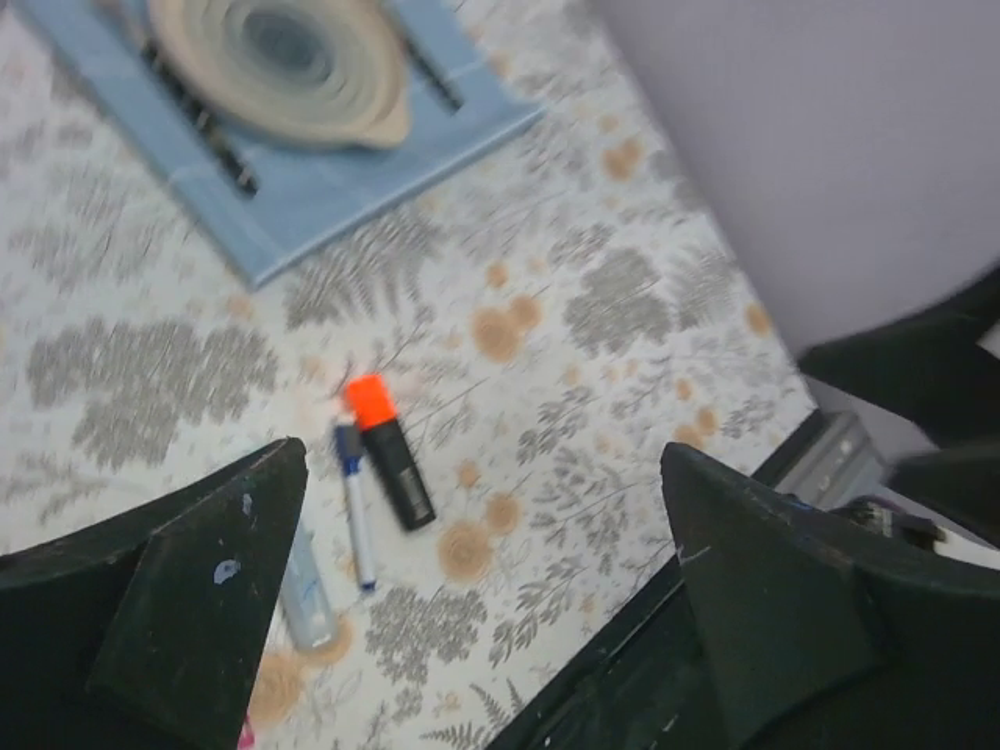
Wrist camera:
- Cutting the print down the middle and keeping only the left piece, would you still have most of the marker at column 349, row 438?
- Yes
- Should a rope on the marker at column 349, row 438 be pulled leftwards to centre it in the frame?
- No
